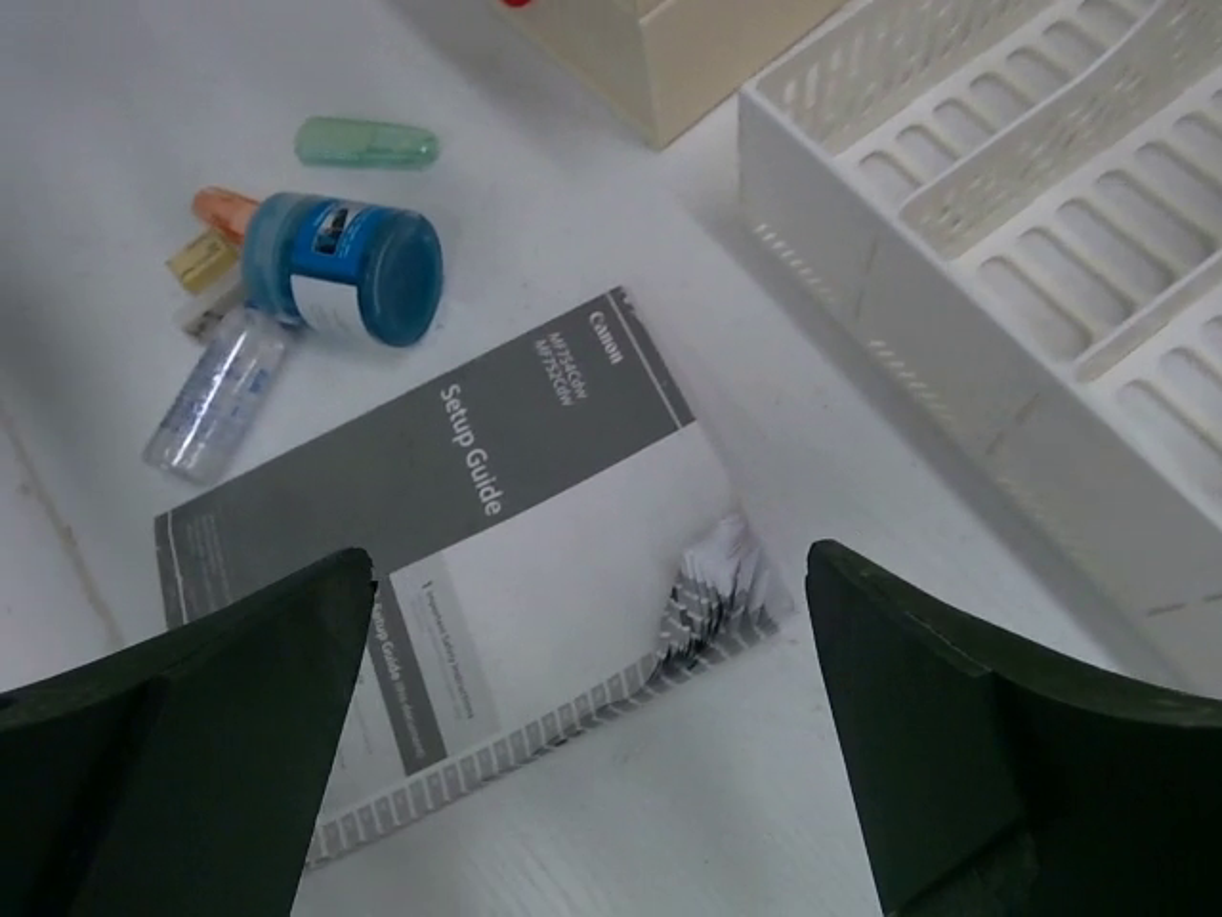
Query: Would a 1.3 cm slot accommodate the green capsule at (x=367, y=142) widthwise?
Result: nope
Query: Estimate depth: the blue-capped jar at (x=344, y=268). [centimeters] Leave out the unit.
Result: 33.1
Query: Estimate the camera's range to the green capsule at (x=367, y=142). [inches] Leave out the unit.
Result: 16.4
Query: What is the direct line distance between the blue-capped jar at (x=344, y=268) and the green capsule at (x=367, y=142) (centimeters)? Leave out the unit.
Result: 12.9
